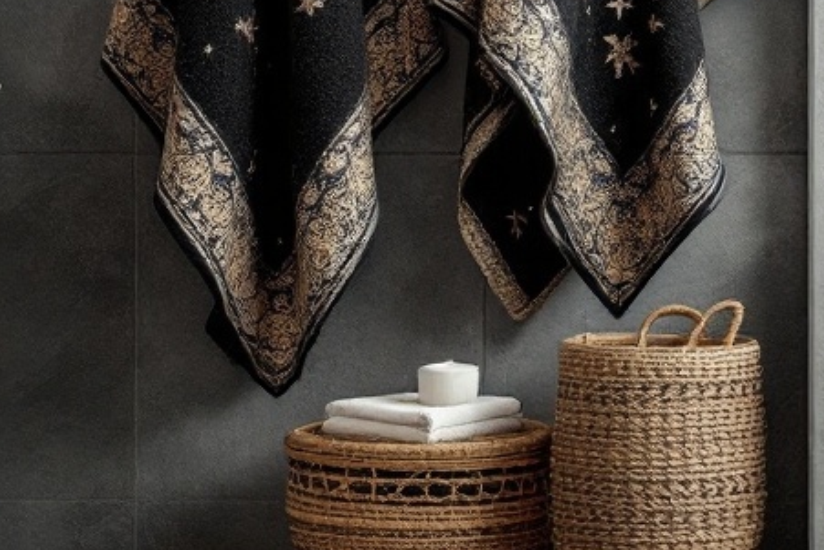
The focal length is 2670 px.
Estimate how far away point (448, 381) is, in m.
4.355
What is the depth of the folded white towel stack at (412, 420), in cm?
435.5
